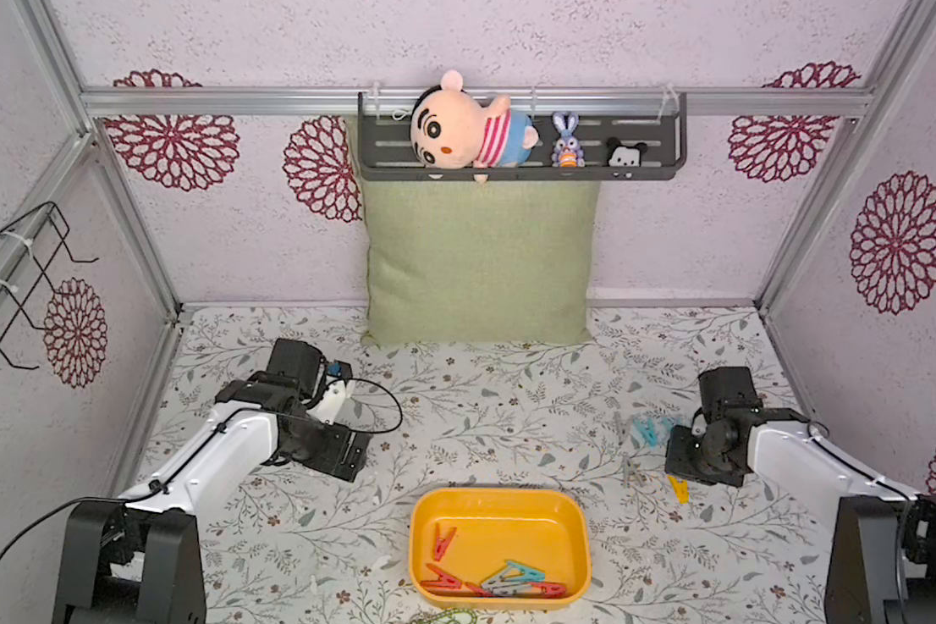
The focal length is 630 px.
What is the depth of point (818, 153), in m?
1.062
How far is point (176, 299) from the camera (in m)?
1.259
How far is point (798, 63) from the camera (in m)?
0.946
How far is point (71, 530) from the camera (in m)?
0.465
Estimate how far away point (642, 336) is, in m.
1.199
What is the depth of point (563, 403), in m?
1.097
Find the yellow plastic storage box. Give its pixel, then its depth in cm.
(547, 529), 93.5 cm
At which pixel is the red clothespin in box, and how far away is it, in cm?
(441, 543), 91.9 cm
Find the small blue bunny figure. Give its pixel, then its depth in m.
(568, 153), 0.917 m
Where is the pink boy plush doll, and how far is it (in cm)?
(451, 129), 85.7 cm
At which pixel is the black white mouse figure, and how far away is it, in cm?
(619, 155), 93.6 cm
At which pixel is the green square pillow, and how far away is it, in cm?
(449, 262), 102.5 cm
